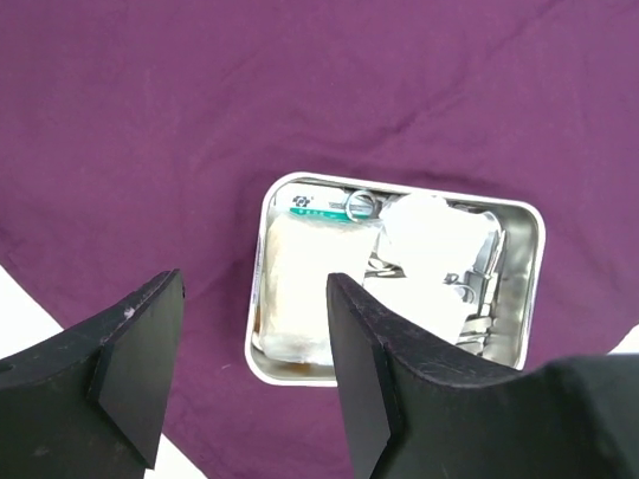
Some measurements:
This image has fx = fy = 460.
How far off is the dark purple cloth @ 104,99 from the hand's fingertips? 25.3 cm
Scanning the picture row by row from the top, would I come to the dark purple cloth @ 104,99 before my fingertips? yes
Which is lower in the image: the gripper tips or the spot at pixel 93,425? the spot at pixel 93,425
